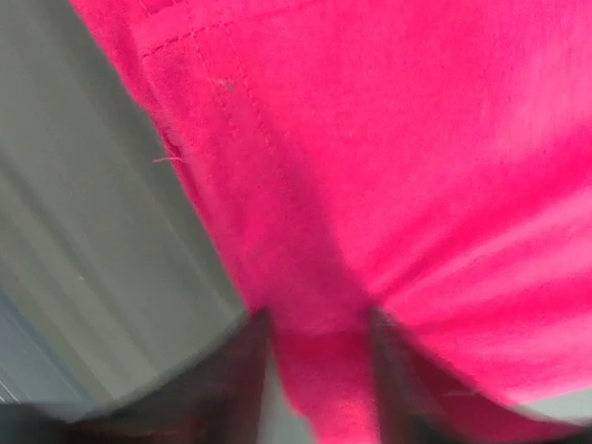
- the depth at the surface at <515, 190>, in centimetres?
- about 13.2 cm
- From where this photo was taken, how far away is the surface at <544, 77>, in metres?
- about 0.121 m
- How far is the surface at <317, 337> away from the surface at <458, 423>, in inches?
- about 3.3 in
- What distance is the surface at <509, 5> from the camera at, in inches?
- about 4.6 in
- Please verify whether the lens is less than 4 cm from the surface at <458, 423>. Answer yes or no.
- no
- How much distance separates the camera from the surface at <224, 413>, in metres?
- about 0.085 m
